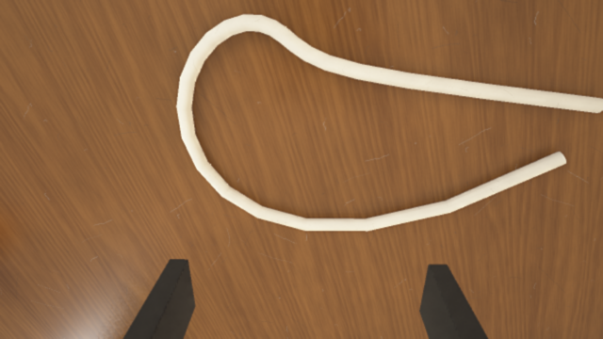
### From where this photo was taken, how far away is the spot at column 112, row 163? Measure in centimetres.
Estimated at 20.0 cm.

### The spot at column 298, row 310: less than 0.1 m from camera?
no

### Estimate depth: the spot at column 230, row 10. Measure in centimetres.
Approximately 16.3 cm.

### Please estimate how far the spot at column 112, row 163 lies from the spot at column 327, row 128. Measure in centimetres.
Approximately 11.6 cm.

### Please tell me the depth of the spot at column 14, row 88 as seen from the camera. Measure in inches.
Approximately 7.2 in.

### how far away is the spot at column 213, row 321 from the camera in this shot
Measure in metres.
Roughly 0.255 m.

